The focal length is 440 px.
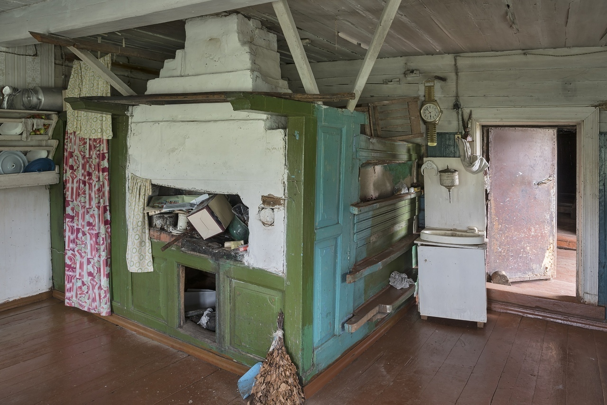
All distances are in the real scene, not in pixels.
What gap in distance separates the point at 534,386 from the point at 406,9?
9.98 ft

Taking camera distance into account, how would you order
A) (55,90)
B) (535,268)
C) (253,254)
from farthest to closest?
(535,268) → (55,90) → (253,254)

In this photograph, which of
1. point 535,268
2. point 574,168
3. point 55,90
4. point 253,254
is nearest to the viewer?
point 253,254

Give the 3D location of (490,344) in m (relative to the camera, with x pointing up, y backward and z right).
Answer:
(-1.32, -4.11, 1.73)

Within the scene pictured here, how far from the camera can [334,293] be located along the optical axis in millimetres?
3486

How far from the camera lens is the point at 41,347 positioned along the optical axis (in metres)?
3.91

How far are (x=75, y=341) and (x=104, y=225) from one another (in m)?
1.09

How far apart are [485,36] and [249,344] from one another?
11.4 ft

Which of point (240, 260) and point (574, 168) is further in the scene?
point (574, 168)

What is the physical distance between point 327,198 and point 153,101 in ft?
5.37

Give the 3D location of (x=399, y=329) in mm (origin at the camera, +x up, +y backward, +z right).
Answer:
(-1277, -4438, 959)

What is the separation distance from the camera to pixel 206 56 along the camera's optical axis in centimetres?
360

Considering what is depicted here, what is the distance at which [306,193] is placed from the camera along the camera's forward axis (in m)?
3.08

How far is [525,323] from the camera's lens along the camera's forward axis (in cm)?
461

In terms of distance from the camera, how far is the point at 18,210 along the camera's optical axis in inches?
193

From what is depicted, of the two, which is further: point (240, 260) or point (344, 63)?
point (344, 63)

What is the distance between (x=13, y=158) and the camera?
4430 mm

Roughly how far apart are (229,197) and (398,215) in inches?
71.3

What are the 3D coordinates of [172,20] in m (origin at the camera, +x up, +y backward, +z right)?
(1.28, -3.11, -0.92)

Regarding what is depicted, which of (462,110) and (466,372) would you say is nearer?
(466,372)

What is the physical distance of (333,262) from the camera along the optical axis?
3.47 metres

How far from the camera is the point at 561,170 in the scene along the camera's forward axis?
449 inches

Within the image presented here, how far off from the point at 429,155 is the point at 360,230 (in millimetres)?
1807
